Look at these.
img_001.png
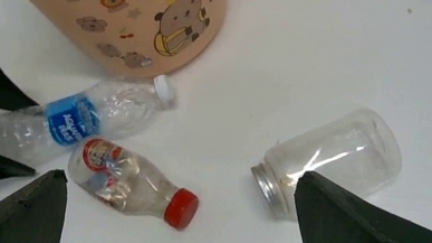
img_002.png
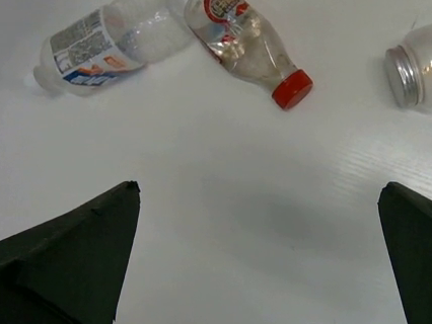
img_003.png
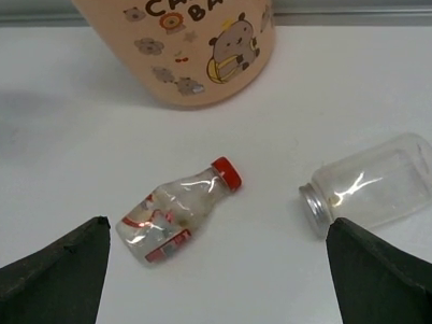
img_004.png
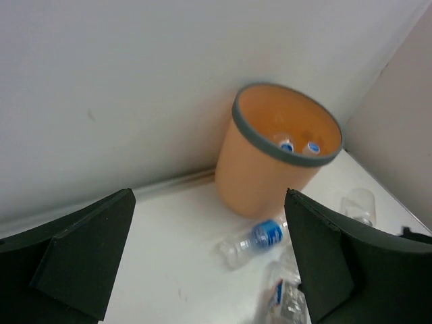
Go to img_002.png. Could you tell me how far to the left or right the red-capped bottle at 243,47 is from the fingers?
Roughly 17 mm to the left.
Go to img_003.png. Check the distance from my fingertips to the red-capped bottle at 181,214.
About 325 mm.
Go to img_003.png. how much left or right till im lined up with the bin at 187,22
I'd say 33 mm to the left.
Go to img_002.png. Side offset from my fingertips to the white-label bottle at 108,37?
Should be 154 mm to the left.
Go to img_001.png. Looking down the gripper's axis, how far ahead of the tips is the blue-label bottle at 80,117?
The blue-label bottle at 80,117 is 261 mm ahead.
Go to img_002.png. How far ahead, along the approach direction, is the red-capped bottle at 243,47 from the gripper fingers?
Roughly 238 mm.
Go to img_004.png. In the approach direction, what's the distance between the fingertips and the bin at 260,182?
The bin at 260,182 is 232 mm ahead.
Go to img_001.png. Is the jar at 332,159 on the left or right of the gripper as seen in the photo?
From what I can see, right.
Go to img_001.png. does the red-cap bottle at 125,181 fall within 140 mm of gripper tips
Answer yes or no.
No.
